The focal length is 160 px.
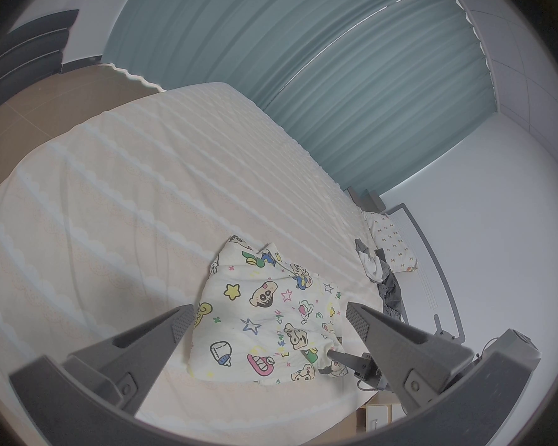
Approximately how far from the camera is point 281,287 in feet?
0.840

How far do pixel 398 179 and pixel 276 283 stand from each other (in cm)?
217.5

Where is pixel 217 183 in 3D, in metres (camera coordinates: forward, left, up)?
(0.340, 0.135, 0.089)

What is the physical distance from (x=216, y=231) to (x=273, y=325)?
0.180m

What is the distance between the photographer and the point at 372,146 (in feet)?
4.707

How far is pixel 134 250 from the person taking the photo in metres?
0.160

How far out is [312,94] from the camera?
110.1cm

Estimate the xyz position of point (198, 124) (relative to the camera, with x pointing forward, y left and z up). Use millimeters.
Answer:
(400, 233, 292)

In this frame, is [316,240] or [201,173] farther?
[316,240]

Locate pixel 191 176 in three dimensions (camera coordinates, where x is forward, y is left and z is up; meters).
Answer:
(0.292, 0.174, 0.094)

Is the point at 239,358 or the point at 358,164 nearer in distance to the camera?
the point at 239,358

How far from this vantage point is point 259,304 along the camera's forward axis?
211 millimetres

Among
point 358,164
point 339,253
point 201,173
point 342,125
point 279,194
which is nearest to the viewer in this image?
point 201,173

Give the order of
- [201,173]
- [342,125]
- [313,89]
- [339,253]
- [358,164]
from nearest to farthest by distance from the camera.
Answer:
[201,173] → [339,253] → [313,89] → [342,125] → [358,164]

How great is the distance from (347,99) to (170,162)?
4.854 ft

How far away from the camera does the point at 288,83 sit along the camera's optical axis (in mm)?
1036

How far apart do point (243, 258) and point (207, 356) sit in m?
0.140

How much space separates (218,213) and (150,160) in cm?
16.8

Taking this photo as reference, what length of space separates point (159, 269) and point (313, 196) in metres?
0.679

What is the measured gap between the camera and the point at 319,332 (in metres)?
0.271

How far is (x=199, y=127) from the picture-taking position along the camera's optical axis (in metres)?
0.398

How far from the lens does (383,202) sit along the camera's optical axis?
6.011 feet

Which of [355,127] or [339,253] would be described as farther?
[355,127]
